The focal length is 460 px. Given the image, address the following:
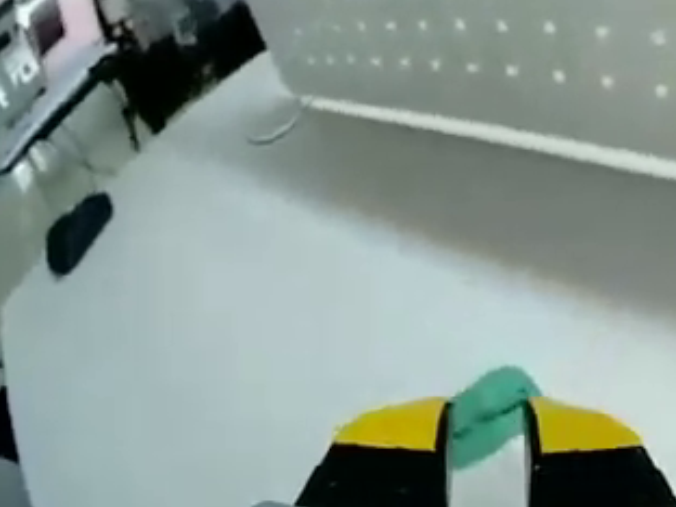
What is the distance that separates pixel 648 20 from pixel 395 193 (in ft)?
0.537

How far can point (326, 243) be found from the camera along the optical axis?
25.8 centimetres

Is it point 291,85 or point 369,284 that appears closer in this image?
point 369,284

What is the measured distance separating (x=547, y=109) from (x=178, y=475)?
0.862 ft

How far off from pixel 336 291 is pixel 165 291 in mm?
139

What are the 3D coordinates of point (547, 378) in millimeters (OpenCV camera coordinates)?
(73, 48, 151)

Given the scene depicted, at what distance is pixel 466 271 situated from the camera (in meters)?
0.201

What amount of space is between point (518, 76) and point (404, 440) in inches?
7.43

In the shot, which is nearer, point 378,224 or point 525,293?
point 525,293

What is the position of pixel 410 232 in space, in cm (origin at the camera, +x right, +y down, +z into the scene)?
(3.7, -1.1, 23.3)

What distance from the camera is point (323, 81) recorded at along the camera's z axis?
1.130 ft

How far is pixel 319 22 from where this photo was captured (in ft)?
0.959

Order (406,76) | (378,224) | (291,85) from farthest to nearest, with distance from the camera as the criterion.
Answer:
(291,85) > (406,76) > (378,224)

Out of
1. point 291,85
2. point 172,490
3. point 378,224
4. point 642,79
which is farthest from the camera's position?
point 291,85

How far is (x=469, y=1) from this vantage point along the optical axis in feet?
0.625

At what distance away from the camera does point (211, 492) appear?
0.611 feet

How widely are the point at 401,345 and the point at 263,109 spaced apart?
1.041 ft

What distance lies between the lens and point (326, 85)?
1.137 ft

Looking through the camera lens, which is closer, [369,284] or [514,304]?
[514,304]

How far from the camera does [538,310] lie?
6.70 inches

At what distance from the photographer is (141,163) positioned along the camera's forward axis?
0.500 metres

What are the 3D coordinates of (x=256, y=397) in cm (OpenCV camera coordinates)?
(-4.2, 6.8, 21.0)

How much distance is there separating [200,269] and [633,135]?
268 mm
